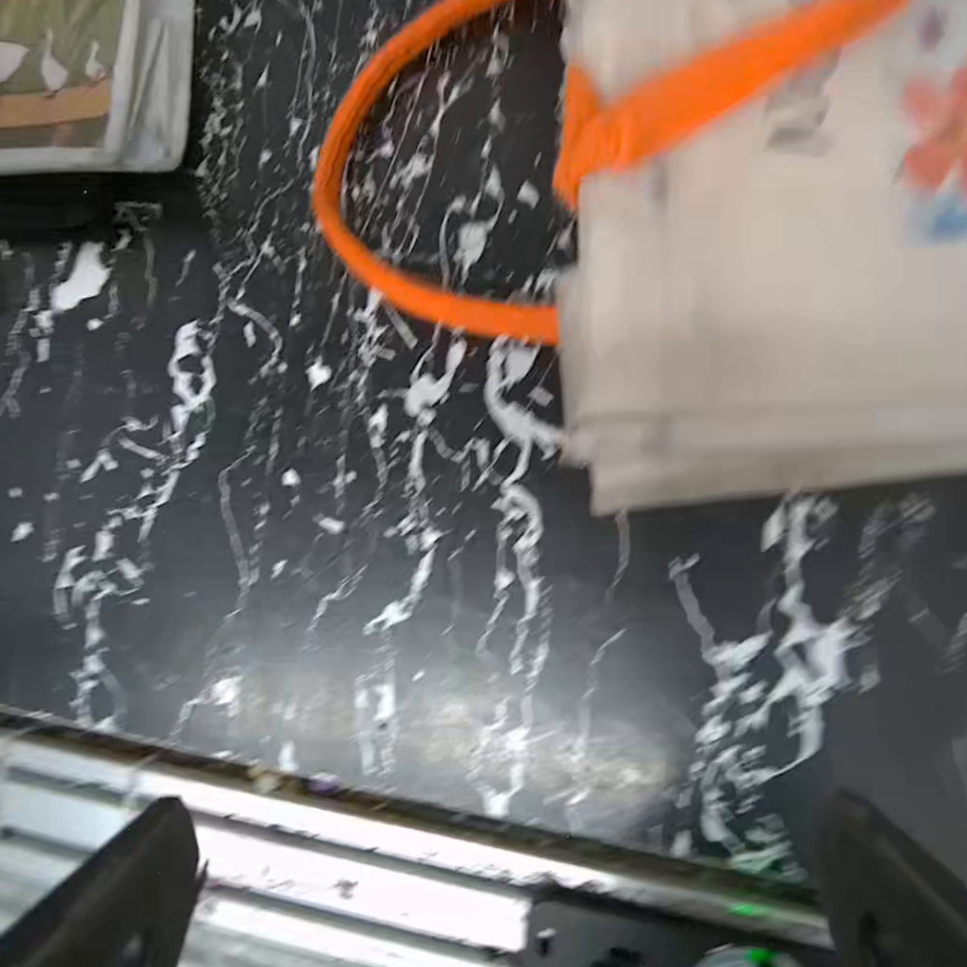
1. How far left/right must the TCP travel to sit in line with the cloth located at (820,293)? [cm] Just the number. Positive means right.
10.5
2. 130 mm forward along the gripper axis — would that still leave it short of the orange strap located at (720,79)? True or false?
true
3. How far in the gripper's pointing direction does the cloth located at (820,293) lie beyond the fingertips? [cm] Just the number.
16.0
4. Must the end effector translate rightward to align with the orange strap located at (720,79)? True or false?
true
